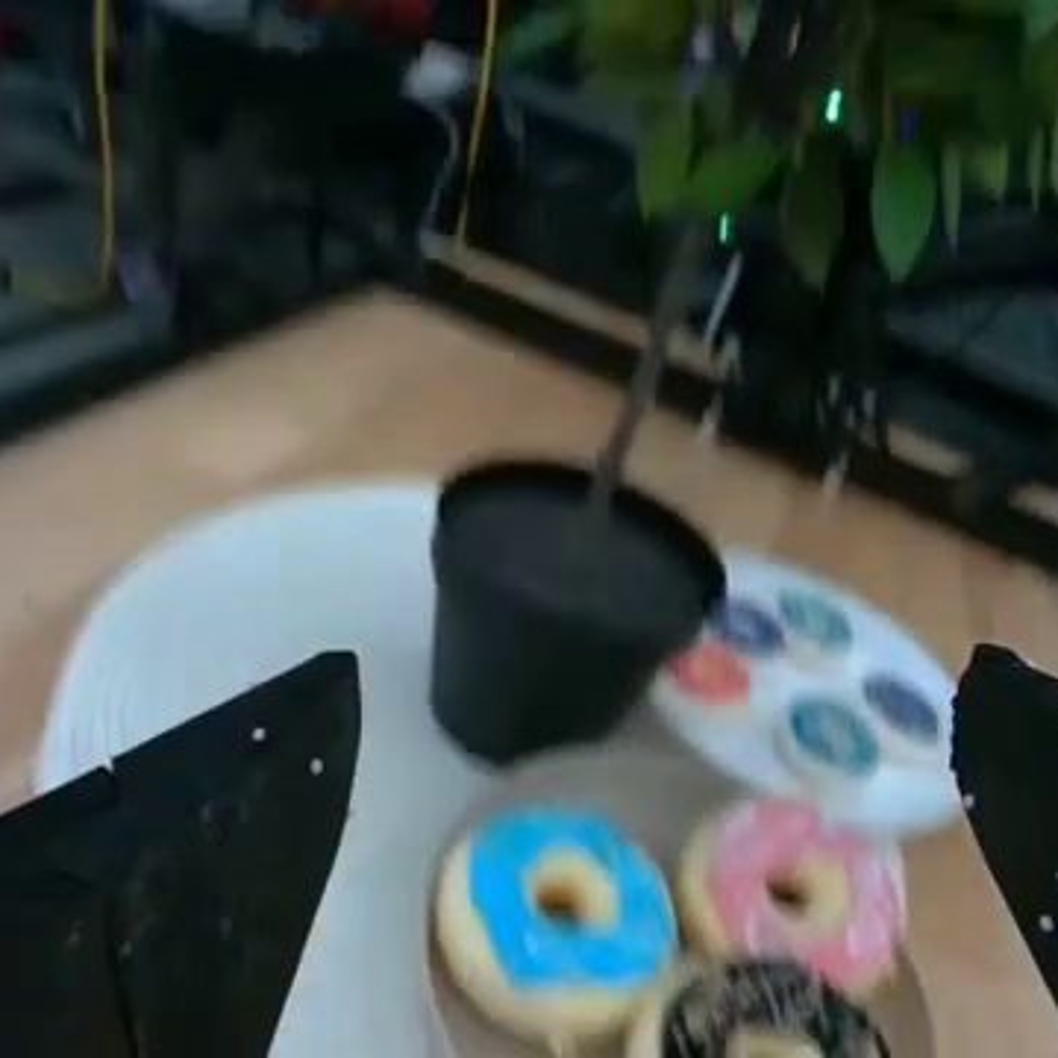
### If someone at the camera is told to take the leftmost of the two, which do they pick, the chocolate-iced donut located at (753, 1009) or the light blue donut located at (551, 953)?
the light blue donut

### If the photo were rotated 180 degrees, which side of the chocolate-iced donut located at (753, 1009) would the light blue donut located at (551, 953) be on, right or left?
right

